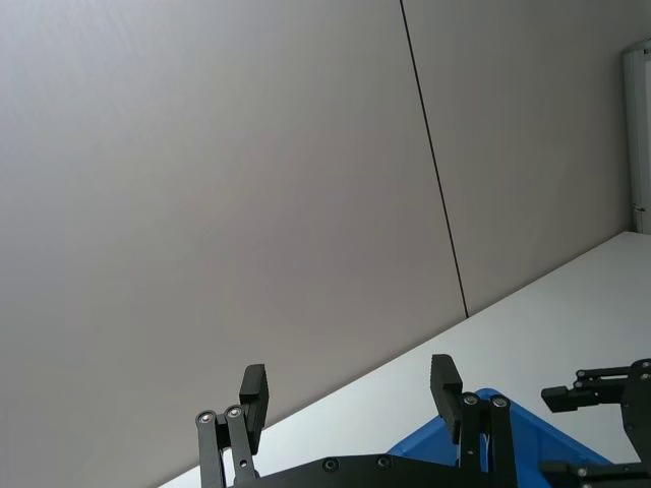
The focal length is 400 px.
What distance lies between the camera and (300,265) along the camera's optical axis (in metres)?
0.554

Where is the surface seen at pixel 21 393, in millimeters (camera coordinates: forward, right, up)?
(443, -341, -174)

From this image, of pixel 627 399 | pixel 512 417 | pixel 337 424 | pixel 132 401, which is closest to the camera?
pixel 627 399

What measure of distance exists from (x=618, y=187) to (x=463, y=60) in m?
0.443

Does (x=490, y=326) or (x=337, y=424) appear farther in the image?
(x=490, y=326)

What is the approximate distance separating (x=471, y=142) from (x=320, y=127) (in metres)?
0.257

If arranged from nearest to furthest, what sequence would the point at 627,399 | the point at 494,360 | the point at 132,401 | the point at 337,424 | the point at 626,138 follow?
the point at 627,399
the point at 132,401
the point at 337,424
the point at 494,360
the point at 626,138

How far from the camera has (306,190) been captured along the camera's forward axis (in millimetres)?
541

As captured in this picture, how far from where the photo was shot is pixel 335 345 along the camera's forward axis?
59.5 centimetres

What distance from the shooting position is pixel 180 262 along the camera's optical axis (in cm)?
49.2

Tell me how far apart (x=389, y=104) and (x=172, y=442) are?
1.785ft

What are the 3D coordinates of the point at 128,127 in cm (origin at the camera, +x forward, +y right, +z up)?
(44.8, -22.4, 12.4)

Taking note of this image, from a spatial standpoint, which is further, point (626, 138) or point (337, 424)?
point (626, 138)

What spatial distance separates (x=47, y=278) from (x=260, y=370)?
37.9cm

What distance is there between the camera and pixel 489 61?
2.039 ft

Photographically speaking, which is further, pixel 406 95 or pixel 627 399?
pixel 406 95

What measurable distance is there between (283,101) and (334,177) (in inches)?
4.73

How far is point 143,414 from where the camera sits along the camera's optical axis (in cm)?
50.0

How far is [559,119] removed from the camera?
696 mm

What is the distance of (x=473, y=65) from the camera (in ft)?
2.006

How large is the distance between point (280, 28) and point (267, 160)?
0.163 m

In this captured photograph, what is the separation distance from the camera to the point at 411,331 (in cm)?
64.7

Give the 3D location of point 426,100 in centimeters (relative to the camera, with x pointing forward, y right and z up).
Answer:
(59.1, 14.7, 20.4)
